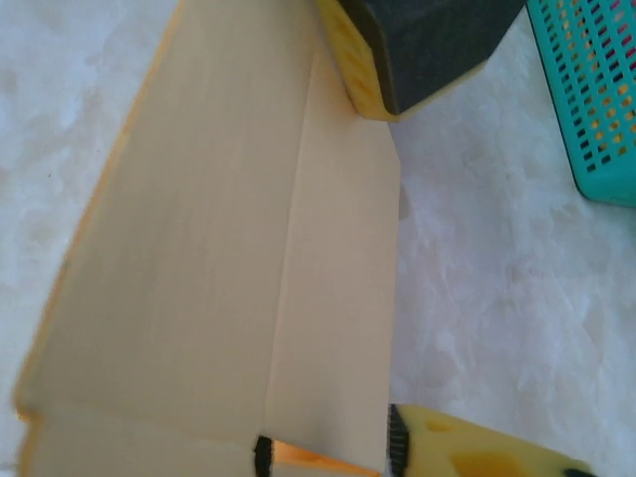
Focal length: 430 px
<question>How far should I advance the hand so its fingertips are level with the basket at x=607, y=51, in meters?</question>
<answer>0.290 m</answer>
<question>Which way should the end effector shift to line up with the basket at x=607, y=51, left or right?</question>
<answer>right</answer>
